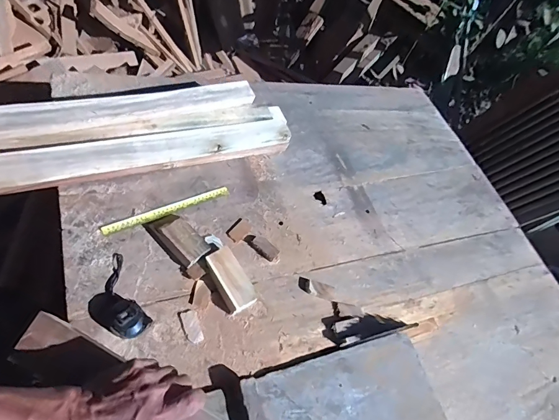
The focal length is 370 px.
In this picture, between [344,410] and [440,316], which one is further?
[440,316]

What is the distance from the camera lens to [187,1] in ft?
6.38

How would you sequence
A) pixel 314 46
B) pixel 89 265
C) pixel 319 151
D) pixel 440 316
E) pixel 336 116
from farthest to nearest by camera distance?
pixel 314 46 > pixel 336 116 > pixel 319 151 > pixel 440 316 > pixel 89 265

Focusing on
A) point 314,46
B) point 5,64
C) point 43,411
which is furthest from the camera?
point 314,46

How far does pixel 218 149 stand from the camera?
2.919ft

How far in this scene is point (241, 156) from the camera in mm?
976

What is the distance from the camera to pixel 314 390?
2.348 feet

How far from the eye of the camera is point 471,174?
4.460 ft

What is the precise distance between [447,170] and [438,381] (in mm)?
717

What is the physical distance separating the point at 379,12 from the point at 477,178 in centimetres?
172.9

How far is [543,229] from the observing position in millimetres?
2233

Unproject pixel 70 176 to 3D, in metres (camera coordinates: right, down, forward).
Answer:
(-0.421, -0.068, 0.716)

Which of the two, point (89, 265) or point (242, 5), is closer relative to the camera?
point (89, 265)

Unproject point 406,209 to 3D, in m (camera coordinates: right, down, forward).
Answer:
(0.361, -0.001, 1.119)

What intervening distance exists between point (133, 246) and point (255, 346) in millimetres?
314

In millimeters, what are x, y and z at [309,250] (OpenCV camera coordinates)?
(69, 96, 895)

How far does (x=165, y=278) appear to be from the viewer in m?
0.72

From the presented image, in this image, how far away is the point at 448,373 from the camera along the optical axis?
0.87m

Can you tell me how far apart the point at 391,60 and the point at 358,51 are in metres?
0.27

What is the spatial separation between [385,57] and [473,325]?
2.13 meters

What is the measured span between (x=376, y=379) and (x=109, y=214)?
2.096ft

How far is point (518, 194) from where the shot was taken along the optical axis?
7.293 ft

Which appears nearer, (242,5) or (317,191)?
(317,191)
